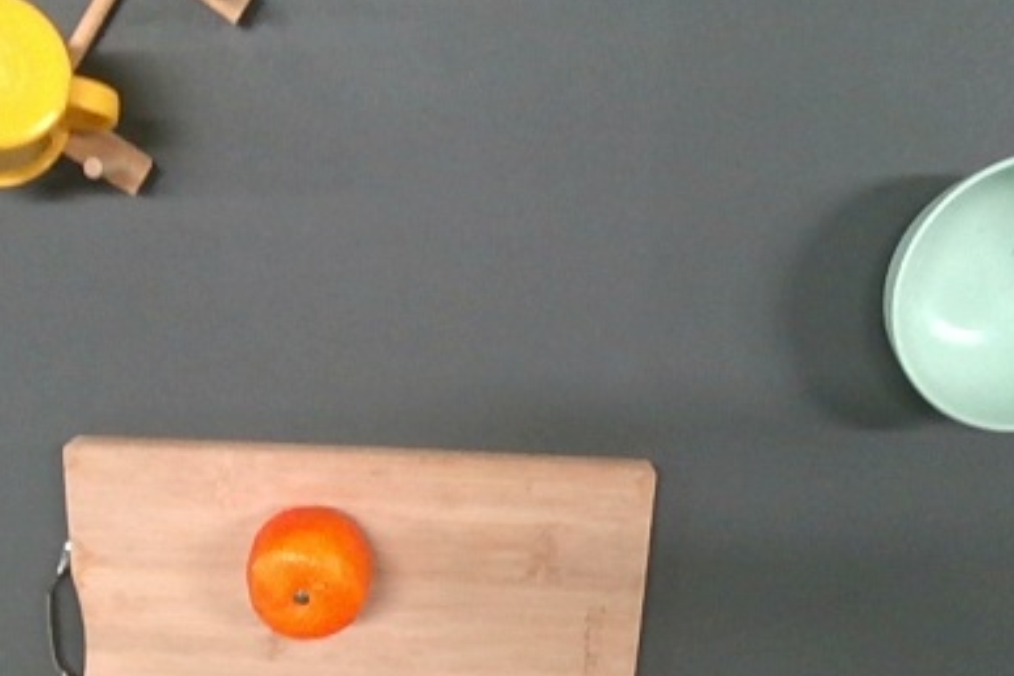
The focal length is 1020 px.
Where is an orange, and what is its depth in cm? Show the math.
Position in the image: (307, 569)
Opposite edges: (311, 507), (311, 640)
Apparent size = 640 - 507 = 133 px
Physical size: about 7.1 cm
Depth = focal length * physical size / apparent size = 1020 * 7.1 / 133 = 54.5 cm
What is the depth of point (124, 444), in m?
0.572
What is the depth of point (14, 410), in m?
0.578
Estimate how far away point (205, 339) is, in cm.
56.2
